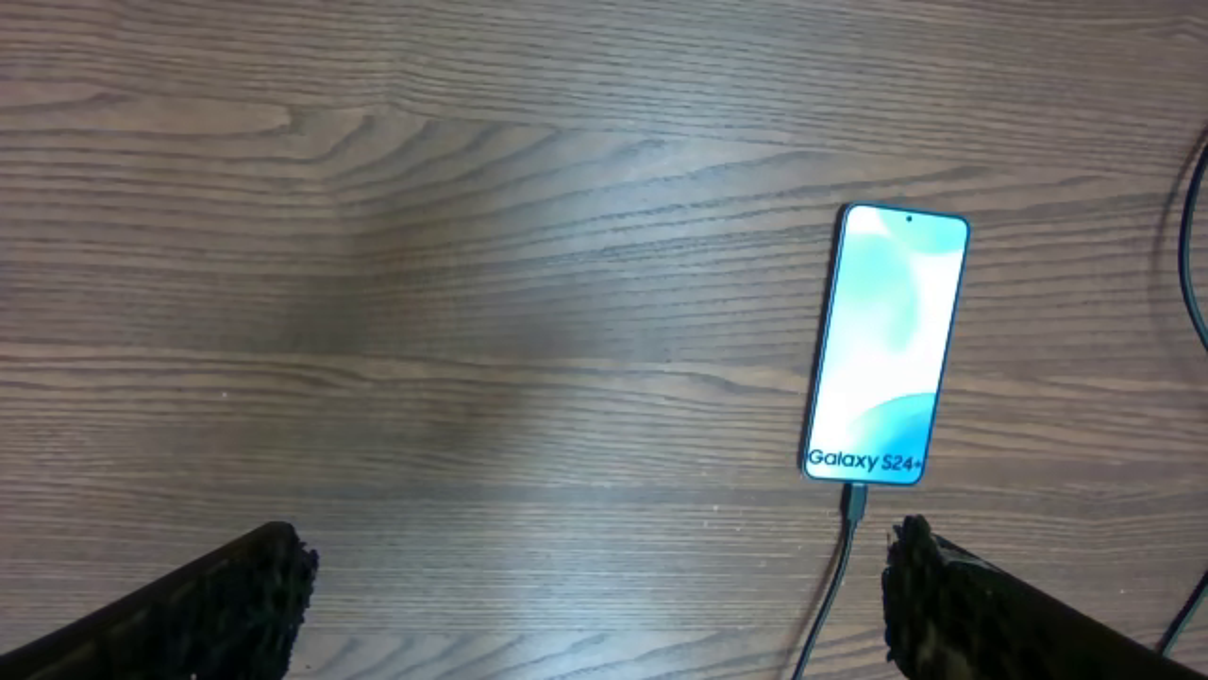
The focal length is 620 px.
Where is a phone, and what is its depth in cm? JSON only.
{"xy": [899, 244], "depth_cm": 33.6}
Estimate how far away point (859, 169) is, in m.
0.337
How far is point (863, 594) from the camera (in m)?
0.378
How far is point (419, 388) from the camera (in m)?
0.327
